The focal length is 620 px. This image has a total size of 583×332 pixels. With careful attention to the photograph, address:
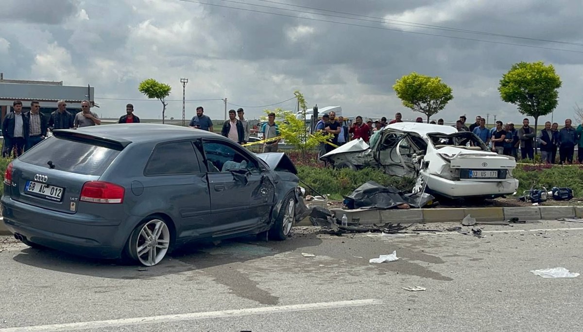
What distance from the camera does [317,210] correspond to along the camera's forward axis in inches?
387

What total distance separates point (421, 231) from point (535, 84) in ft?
90.6

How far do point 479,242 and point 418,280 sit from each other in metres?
2.92

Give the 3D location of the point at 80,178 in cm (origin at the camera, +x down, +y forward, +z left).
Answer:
(13, 623, 211)

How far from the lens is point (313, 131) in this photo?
21.2 m

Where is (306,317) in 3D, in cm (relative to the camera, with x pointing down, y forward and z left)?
(124, 507, -12)

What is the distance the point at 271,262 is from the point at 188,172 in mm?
1416

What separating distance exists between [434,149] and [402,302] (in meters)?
6.59

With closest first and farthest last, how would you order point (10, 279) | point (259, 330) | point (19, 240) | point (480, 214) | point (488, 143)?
point (259, 330) → point (10, 279) → point (19, 240) → point (480, 214) → point (488, 143)

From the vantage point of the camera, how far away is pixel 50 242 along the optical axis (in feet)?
20.8

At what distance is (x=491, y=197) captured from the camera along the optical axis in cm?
1180

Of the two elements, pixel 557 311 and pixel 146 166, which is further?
pixel 146 166

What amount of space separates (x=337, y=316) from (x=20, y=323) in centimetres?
245

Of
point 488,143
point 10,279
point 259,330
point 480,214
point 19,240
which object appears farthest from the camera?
point 488,143

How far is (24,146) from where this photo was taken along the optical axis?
1329 centimetres

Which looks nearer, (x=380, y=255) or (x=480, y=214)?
(x=380, y=255)

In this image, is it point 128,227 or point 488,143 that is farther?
point 488,143

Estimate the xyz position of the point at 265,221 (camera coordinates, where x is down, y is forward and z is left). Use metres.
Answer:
(0.74, 8.20, 0.34)

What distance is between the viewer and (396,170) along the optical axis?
13320 mm

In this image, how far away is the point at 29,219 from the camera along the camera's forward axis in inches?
253

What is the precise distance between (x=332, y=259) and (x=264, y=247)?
1.02m

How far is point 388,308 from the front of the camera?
5.43 m

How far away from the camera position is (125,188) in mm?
6254
